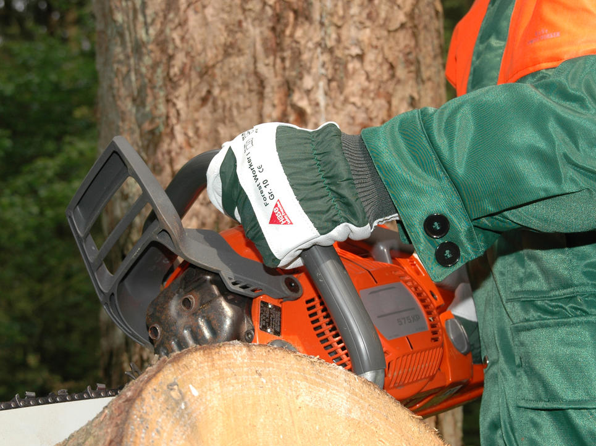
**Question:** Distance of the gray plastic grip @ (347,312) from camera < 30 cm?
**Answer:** no

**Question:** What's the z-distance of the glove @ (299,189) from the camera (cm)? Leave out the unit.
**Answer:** 70.3

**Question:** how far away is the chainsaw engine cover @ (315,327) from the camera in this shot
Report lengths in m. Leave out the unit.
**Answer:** 0.787

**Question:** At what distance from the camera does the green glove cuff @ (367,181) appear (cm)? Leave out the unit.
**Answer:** 71.8

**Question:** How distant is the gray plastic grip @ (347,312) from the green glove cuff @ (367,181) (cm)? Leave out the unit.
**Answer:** 10.8

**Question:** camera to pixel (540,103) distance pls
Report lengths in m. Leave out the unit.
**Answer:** 0.650

